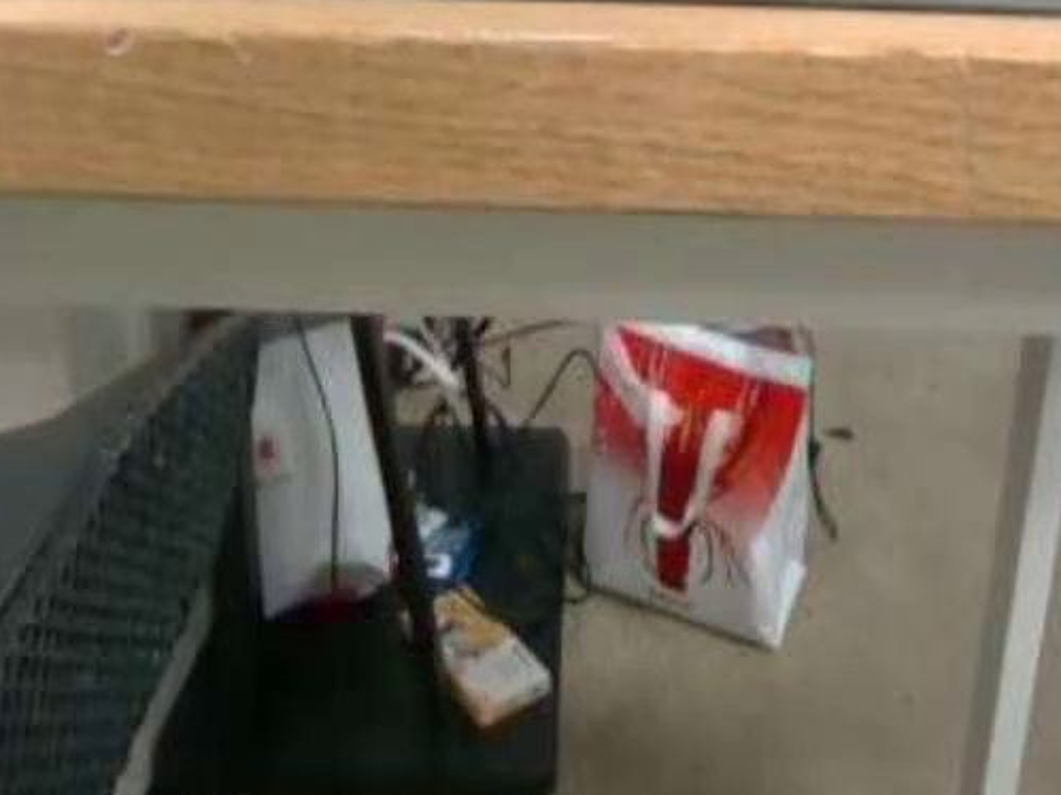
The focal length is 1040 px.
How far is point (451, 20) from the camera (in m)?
0.163
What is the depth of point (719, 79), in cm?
15.4
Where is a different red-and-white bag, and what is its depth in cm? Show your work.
Location: (696, 483)
Edges: (589, 474), (809, 492)
Apparent size = sqrt((809 - 589)^2 + (492 - 474)^2) = 221 px
Physical size ≈ 30.7 cm
Distance from the camera = focal length * physical size / apparent size = 1040 * 30.7 / 221 = 144.5 cm
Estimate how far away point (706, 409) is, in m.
1.364
